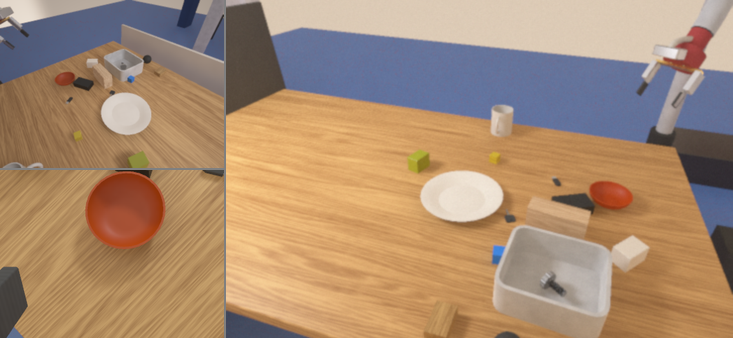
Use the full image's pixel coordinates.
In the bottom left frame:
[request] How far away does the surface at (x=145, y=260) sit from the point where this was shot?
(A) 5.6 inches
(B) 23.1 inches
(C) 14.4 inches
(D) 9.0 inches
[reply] C
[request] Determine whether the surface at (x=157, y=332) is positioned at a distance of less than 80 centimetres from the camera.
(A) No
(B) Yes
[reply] B
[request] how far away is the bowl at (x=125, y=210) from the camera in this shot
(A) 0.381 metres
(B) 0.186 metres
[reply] A
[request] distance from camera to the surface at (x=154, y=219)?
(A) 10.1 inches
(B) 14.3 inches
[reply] B
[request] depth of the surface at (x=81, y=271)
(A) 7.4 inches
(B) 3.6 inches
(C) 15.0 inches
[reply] C
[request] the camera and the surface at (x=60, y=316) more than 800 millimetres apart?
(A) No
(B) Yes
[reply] A
